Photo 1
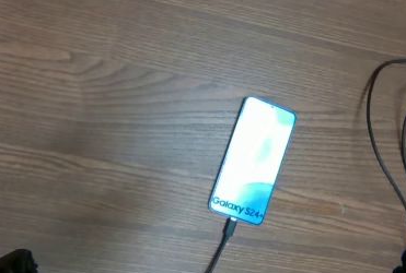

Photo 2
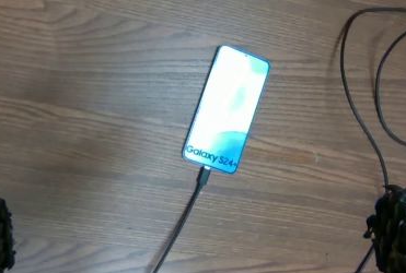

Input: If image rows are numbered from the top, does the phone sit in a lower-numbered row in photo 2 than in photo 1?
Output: Yes.
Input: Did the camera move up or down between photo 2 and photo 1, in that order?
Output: Up.
